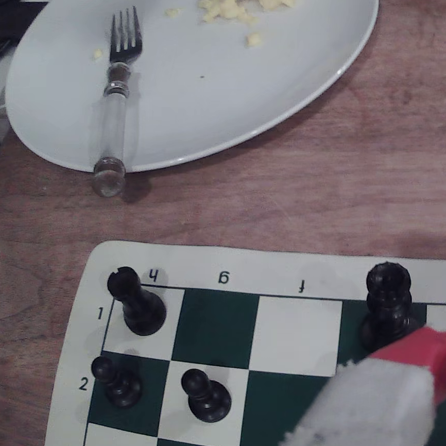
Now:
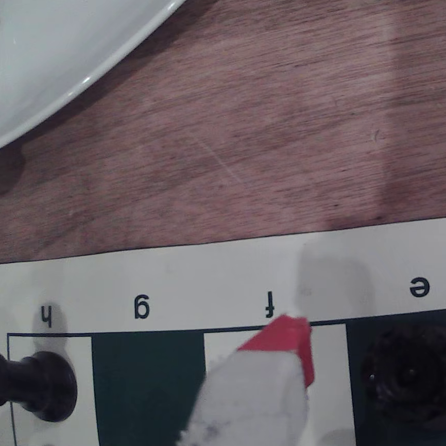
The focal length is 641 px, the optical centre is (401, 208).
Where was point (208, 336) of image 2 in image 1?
[262, 298]
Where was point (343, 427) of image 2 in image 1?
[331, 351]
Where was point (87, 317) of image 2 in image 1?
[184, 279]
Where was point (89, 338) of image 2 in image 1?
[183, 290]
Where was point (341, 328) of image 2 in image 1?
[339, 303]
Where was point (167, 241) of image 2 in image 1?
[246, 247]
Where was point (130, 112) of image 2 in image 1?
[232, 176]
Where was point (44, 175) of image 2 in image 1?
[166, 198]
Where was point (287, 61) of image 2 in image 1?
[331, 169]
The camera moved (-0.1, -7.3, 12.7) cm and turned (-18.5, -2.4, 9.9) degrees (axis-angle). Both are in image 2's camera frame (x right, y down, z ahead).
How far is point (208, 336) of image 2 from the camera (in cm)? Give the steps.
Same point in image 1: (262, 298)
Lens distortion: too large to triangulate
Depth by eye ≈ 15.3 cm
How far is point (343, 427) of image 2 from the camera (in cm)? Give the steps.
Same point in image 1: (331, 351)
Lens distortion: too large to triangulate
Depth by eye ≈ 14.2 cm
